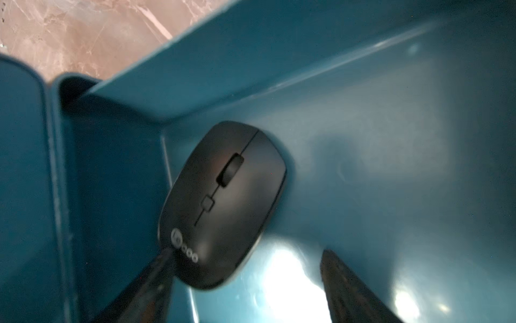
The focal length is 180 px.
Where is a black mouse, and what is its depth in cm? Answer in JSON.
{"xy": [219, 206], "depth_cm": 9.9}
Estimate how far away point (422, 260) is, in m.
0.083
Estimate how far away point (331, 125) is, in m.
0.097
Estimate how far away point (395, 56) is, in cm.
8.4
